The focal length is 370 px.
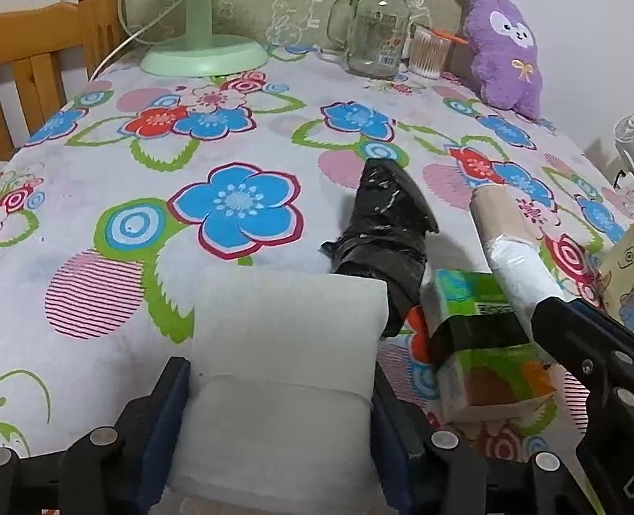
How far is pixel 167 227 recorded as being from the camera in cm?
20.4

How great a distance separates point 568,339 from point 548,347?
0.01 m

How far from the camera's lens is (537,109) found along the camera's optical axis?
48.7cm

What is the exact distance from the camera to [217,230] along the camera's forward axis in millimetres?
208

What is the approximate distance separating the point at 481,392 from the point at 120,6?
0.64 m

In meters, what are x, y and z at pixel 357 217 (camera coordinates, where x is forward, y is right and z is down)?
(0.197, 0.022, -0.021)

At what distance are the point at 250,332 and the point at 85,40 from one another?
23.55 inches

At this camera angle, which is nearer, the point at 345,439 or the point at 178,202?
the point at 345,439

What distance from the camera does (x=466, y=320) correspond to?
0.514 ft

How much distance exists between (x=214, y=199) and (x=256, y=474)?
0.597 feet

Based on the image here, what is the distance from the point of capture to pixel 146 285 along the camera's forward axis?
17.3 centimetres

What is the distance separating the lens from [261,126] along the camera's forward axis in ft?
1.01

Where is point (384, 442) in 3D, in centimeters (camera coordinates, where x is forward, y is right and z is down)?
(8.4, 1.8, 4.6)

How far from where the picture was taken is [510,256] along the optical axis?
0.15 m

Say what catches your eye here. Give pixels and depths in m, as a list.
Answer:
- green tissue pack [484,350]: 0.146 m
- folded white foam sheet [285,362]: 0.097 m

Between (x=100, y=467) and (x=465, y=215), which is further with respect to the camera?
(x=465, y=215)

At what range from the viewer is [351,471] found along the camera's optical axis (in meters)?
0.08

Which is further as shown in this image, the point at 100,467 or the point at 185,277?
the point at 185,277
